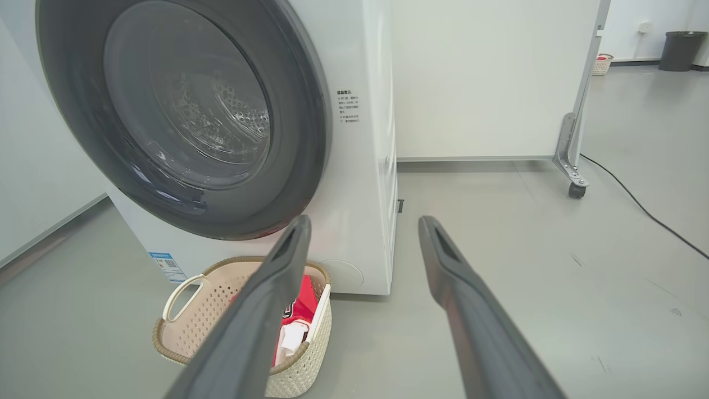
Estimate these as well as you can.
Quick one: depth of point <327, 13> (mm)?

Its depth is about 349 millimeters.

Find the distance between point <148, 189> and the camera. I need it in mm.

Roughly 523 millimeters.

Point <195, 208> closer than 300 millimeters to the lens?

nope

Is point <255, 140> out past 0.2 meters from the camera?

yep

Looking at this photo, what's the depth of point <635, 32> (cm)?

252.2 centimeters, roughly.

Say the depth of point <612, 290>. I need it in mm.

Roughly 569 millimeters from the viewpoint.

